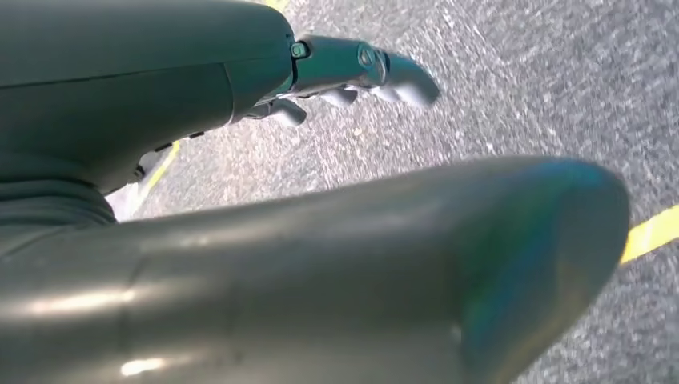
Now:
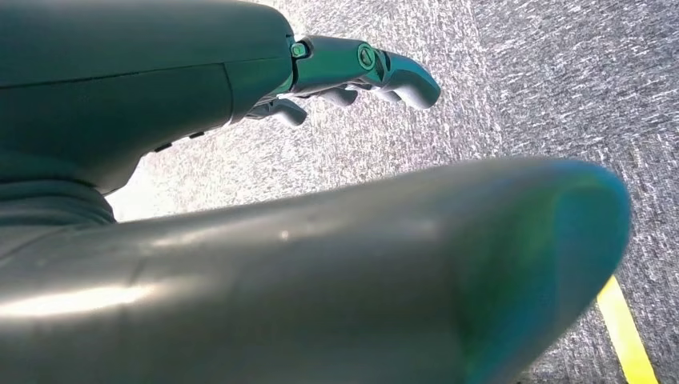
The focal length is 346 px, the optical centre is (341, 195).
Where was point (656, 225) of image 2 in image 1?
out of view
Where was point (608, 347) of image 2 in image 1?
out of view
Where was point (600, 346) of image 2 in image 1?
out of view
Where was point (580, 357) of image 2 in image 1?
out of view
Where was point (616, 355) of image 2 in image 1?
out of view
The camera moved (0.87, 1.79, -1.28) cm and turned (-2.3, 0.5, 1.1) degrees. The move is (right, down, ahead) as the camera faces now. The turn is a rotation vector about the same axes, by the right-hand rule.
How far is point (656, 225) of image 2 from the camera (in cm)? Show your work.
Match in image 1: out of view, so can't triangulate
Estimated depth ≈ 38.8 cm
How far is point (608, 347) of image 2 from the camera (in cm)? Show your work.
Match in image 1: out of view, so can't triangulate
Estimated depth ≈ 40.3 cm
